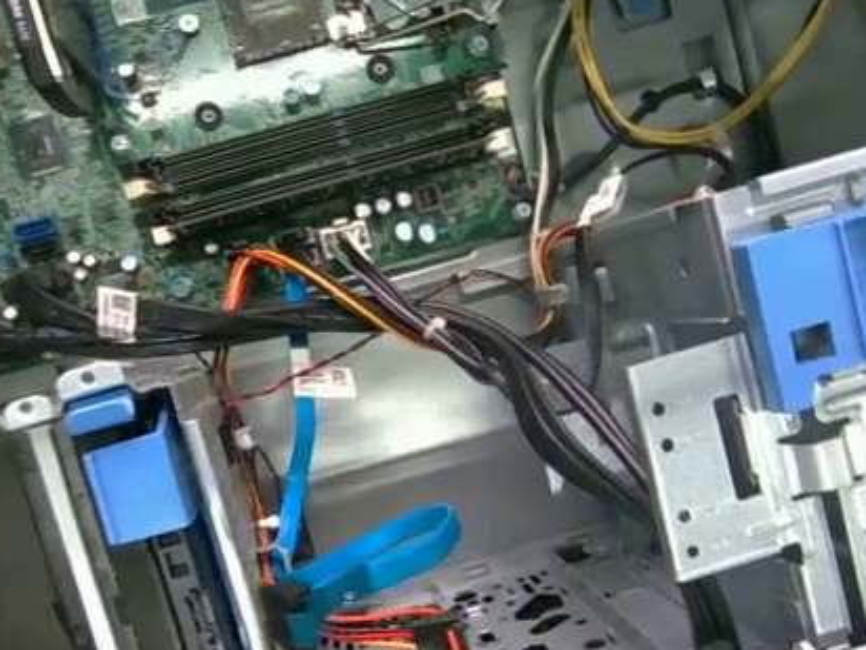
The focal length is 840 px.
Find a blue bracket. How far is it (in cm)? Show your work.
Pixel: (415, 543)
Opposite edges: (286, 616), (462, 530)
Size in pixels = √((462 − 286)² + (616 − 530)²) = 196 px
Actual size ≈ 6.1 cm
Distance from the camera = focal length × actual size / size in pixels = 840 × 6.1 / 196 = 26.1 cm
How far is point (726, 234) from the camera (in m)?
0.220
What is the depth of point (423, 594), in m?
0.386
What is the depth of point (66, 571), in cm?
38.4
